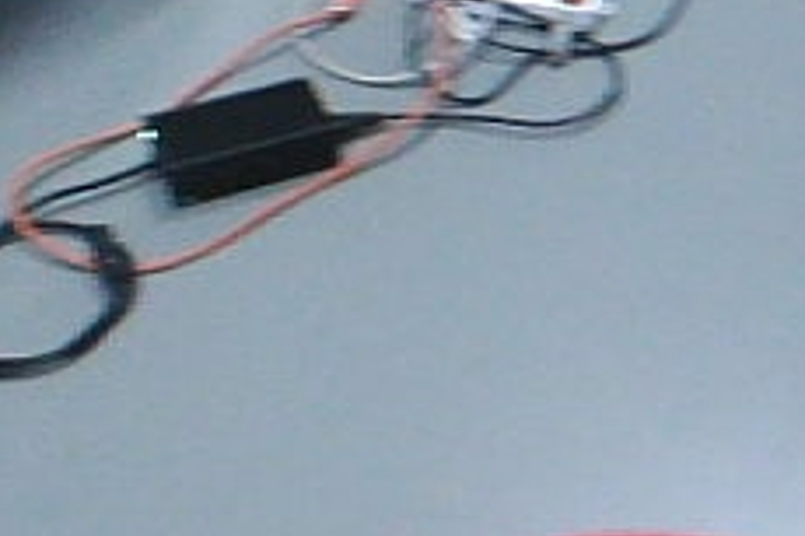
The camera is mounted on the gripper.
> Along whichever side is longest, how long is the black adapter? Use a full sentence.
Lengthwise, the black adapter comes in at around 19 cm.
